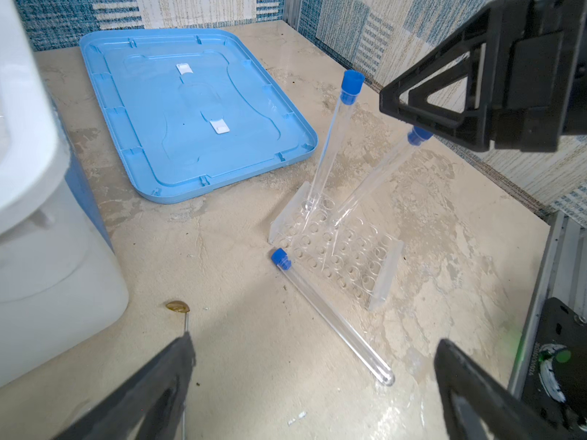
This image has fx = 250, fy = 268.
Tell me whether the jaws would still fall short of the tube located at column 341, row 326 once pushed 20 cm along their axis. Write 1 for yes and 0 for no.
0
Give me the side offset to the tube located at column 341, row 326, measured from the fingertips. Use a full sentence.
Lining my fingers up with the tube located at column 341, row 326 takes a sideways move of 3.0 cm right.
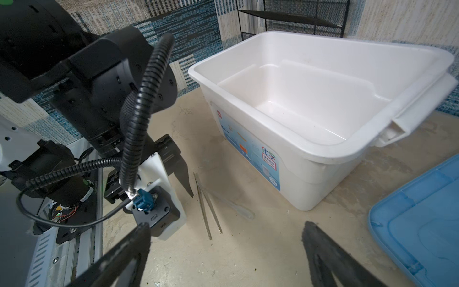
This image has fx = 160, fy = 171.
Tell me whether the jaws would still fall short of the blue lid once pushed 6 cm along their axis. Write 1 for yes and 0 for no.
1
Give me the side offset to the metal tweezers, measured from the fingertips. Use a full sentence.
Lining my fingers up with the metal tweezers takes a sideways move of 5.0 cm left.
